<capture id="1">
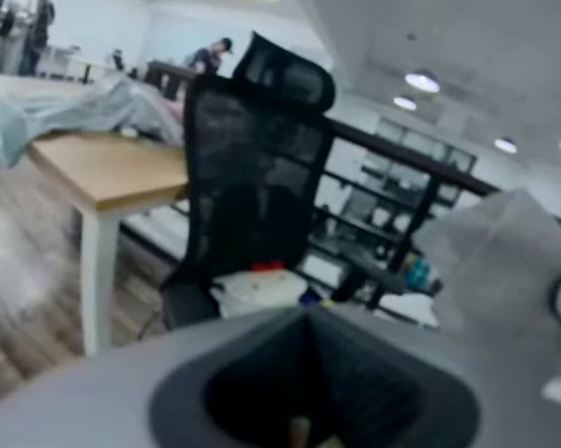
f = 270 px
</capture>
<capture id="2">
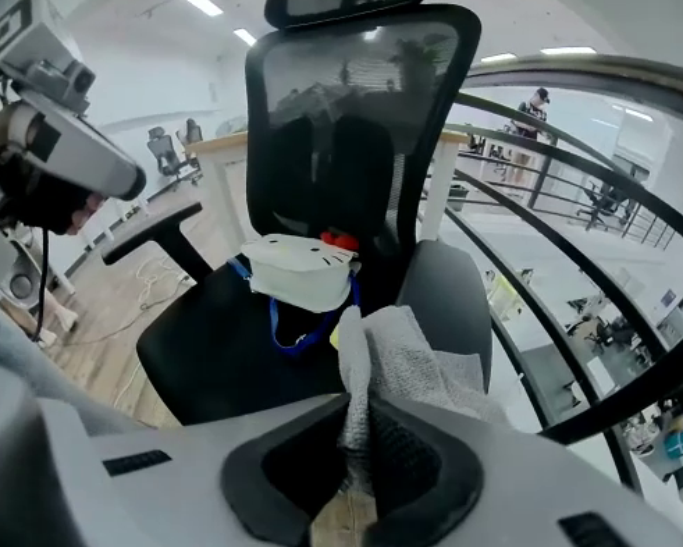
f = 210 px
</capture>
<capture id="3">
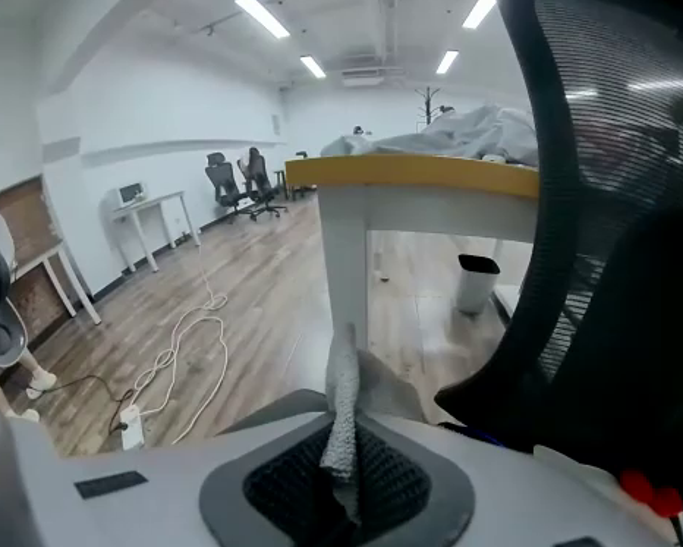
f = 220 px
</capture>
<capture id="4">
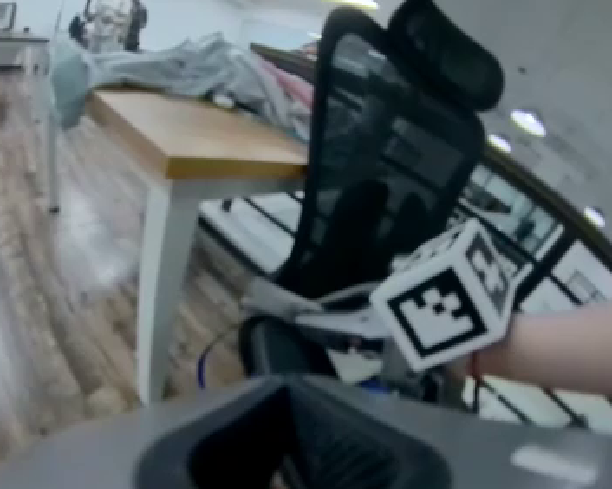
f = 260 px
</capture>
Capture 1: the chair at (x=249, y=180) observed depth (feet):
2.3
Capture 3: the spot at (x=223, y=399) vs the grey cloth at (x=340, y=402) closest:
grey cloth at (x=340, y=402)
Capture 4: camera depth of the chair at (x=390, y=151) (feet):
1.5
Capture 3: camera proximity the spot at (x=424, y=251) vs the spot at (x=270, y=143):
spot at (x=424, y=251)
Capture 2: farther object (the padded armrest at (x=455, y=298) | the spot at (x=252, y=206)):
spot at (x=252, y=206)
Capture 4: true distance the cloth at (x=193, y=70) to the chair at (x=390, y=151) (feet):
1.6
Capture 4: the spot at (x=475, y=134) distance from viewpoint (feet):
1.9
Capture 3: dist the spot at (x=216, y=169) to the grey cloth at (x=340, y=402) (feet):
13.3
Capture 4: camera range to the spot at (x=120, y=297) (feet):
2.7
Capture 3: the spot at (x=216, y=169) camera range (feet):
10.4
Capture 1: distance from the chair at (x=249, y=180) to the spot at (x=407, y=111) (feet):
21.5
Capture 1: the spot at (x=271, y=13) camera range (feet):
14.9
